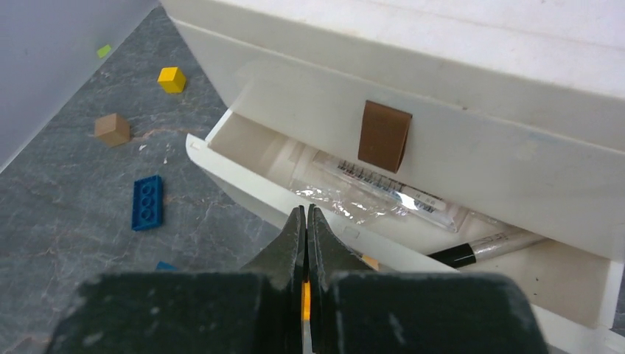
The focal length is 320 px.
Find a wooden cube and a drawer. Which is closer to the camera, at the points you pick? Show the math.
Wooden cube: at (111, 133), depth ≈ 41.4 cm
Drawer: at (567, 279), depth ≈ 18.0 cm
Depths: 18.0 < 41.4
Closer to the camera: drawer
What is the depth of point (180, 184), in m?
0.392
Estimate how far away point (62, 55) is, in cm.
52.6
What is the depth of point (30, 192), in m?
0.427
